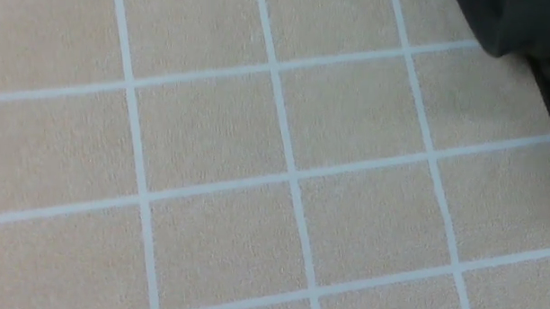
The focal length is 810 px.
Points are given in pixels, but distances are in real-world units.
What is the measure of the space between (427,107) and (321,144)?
40mm

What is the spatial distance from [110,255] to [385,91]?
0.10m

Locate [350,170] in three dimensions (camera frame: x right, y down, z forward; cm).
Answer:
(2.5, 0.5, 26.9)

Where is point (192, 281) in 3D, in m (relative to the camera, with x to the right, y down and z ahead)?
(-0.025, 0.039, 0.257)

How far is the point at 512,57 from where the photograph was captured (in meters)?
0.28

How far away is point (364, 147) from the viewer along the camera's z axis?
272 mm

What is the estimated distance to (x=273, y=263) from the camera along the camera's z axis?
10.22 inches

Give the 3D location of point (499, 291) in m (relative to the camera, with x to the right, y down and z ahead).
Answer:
(0.073, 0.045, 0.260)

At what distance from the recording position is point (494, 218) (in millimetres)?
267

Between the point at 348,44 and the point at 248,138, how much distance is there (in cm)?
4.9

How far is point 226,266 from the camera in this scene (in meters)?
0.26

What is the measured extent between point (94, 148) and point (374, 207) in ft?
0.30

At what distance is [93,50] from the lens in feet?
0.91

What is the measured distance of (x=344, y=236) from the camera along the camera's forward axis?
26.3cm

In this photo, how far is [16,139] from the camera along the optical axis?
0.27 m

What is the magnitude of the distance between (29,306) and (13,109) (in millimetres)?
63

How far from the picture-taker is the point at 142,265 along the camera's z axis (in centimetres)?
25.8

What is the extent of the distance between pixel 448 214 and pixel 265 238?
6.1 centimetres
